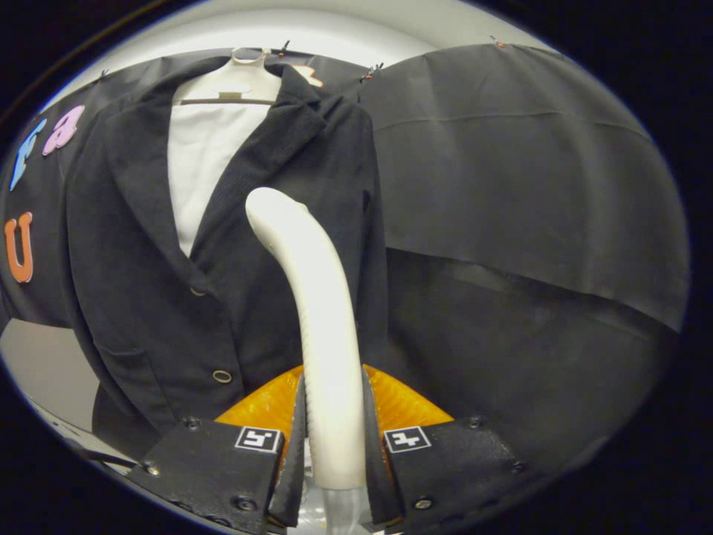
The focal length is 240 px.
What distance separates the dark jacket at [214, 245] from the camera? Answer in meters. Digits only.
0.196

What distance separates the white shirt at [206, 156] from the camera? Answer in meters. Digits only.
0.177

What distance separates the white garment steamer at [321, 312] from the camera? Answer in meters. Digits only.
0.110

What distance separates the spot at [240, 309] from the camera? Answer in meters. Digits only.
0.220

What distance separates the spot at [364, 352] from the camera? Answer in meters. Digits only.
0.345

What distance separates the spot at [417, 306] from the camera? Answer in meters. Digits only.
0.562

